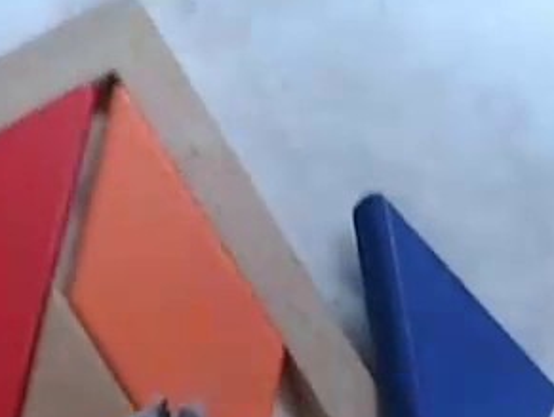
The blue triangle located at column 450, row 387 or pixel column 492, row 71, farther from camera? pixel column 492, row 71
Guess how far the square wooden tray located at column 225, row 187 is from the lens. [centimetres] 13.7
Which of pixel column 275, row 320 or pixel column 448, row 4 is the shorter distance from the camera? pixel column 275, row 320
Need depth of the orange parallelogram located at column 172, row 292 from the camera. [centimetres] 13.0
